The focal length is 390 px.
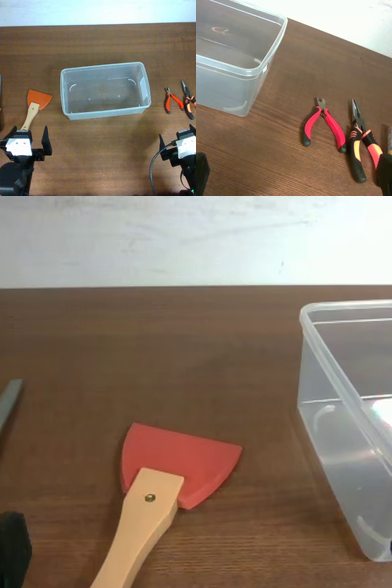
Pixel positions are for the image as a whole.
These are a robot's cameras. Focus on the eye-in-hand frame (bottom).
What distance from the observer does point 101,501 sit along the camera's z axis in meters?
0.28

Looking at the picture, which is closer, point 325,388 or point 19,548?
point 19,548

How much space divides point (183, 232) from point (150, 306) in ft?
0.41

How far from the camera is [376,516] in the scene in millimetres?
228

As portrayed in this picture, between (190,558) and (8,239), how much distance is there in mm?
533

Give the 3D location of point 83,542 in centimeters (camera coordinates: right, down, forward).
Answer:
(-7.5, 10.0, 26.0)

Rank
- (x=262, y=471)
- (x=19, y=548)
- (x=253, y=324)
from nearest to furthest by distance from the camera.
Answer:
(x=19, y=548) → (x=262, y=471) → (x=253, y=324)

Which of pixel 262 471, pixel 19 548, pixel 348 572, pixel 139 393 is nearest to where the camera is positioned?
pixel 19 548

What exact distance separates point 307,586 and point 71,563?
0.15 meters

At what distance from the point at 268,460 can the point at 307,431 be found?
0.162 feet

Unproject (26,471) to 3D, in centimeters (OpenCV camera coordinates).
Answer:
(-13.4, 6.3, 31.1)

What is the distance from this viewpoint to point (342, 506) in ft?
0.89

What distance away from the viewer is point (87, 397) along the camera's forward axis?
1.256ft

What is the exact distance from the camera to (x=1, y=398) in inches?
14.81

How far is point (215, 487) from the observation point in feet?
0.94

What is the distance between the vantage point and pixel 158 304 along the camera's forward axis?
21.58 inches

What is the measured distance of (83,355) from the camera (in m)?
0.45

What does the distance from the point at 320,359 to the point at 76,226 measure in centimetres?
44.9

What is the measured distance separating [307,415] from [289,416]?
0.02 m

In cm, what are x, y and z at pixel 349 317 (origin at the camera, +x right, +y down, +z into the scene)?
(12.9, -6.2, 31.7)

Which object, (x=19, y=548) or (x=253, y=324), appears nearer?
(x=19, y=548)

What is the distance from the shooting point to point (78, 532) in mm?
266

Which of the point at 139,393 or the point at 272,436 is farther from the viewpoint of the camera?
the point at 139,393
